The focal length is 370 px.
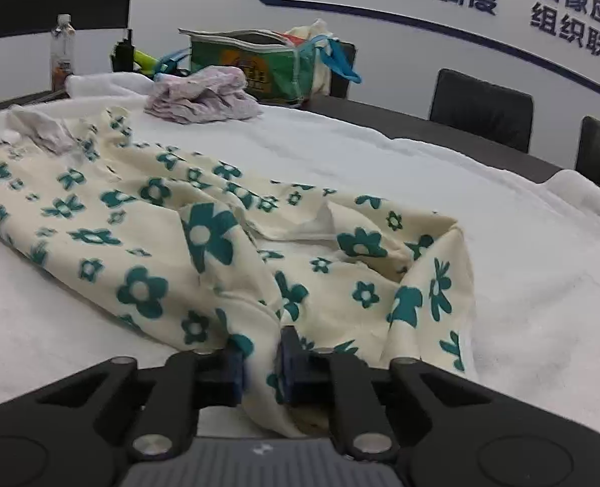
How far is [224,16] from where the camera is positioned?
2.495 metres

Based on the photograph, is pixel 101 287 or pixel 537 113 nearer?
pixel 101 287

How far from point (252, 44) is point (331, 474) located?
31.69 inches

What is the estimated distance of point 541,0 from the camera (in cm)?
176.8

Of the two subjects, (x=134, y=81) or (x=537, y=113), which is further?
(x=537, y=113)

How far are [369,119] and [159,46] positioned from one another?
102.03 inches

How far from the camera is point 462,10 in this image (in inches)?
79.06

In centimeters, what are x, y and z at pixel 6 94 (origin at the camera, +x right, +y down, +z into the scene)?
(-164.5, -86.6, 151.3)

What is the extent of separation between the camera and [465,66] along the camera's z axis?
217.0cm

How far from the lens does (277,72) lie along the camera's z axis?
71.9 cm

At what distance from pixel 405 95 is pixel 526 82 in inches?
35.65

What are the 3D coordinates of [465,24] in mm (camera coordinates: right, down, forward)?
(1153, -1471, 2047)

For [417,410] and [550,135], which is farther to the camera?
[550,135]

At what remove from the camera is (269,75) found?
0.725 meters

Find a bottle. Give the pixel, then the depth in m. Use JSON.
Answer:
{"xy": [63, 50], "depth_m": 0.661}

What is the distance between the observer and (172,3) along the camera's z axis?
99.41 inches

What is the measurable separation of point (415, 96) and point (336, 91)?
921mm

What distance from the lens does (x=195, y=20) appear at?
8.411 ft
